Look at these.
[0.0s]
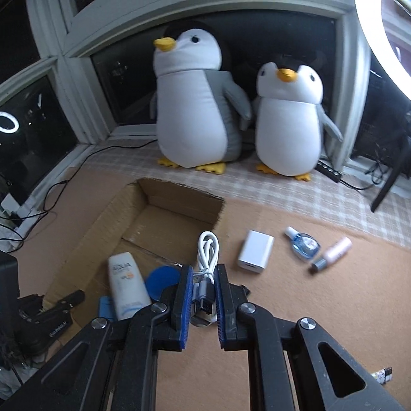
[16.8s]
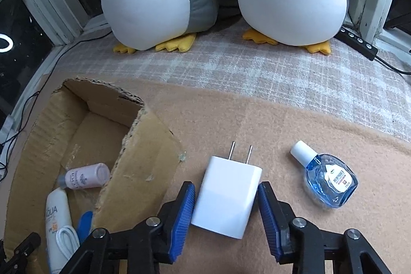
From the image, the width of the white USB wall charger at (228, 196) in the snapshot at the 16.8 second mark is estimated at 3.4 centimeters.
